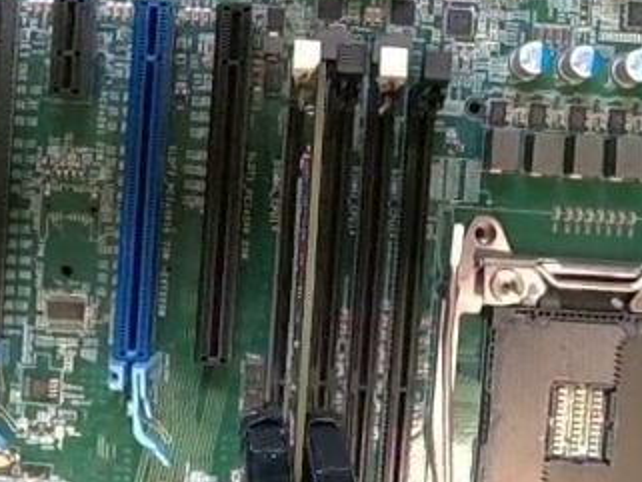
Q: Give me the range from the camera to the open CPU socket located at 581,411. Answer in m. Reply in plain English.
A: The open CPU socket located at 581,411 sits 0.213 meters from the camera.
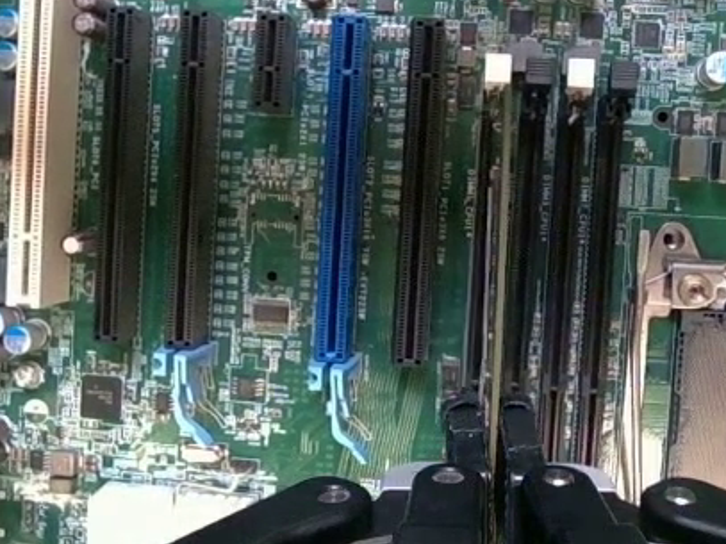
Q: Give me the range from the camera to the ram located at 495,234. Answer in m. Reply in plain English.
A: The ram located at 495,234 sits 0.184 meters from the camera.
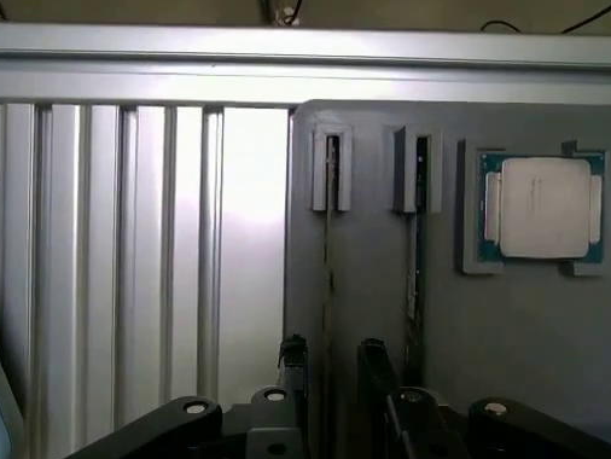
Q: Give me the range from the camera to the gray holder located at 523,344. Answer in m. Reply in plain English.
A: The gray holder located at 523,344 sits 0.214 meters from the camera.
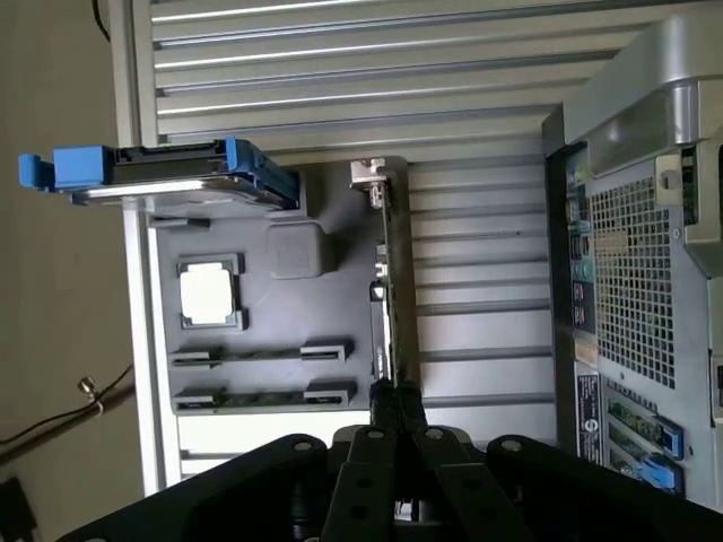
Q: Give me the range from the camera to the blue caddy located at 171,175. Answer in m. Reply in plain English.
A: The blue caddy located at 171,175 sits 0.223 meters from the camera.
